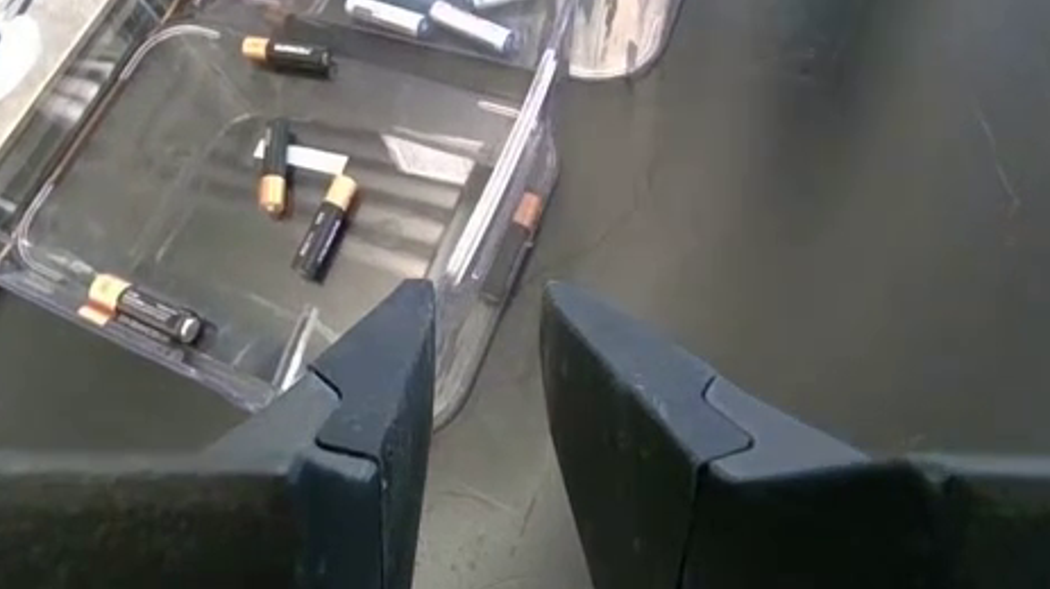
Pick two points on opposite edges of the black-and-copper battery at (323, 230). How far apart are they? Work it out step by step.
Real size ≈ 4.5 cm
Edge pixels: (304, 277), (346, 177)
Size in pixels = √((346 - 304)² + (277 - 177)²) = 108 px
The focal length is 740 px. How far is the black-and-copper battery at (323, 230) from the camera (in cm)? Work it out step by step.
Depth = focal length × real size / size in pixels = 740 × 4.5 / 108 = 30.8 cm
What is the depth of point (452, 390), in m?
0.268
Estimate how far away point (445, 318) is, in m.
0.187
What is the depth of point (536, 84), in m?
0.197
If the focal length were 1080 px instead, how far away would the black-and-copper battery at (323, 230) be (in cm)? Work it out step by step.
Depth = focal length × real size / size in pixels = 1080 × 4.5 / 108 = 45.0 cm
